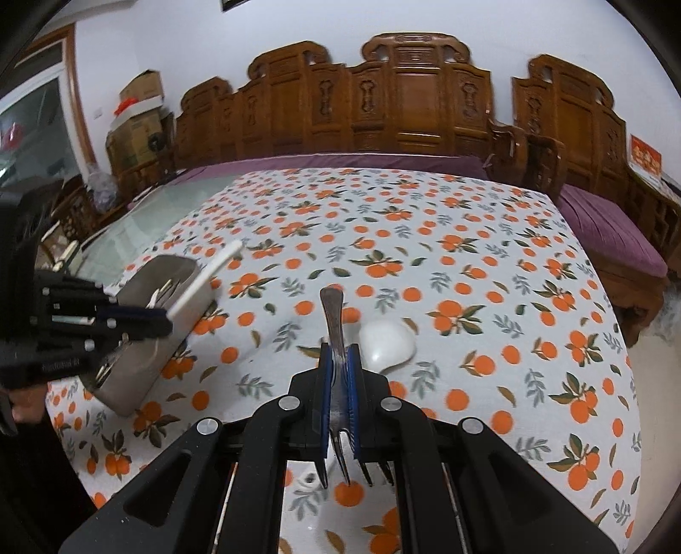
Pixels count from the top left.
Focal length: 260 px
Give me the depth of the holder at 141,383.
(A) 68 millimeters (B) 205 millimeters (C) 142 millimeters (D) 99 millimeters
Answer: (B) 205 millimeters
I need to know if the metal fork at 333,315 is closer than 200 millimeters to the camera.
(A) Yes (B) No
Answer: (A) Yes
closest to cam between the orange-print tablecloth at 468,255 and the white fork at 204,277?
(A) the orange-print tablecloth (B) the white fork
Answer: (B) the white fork
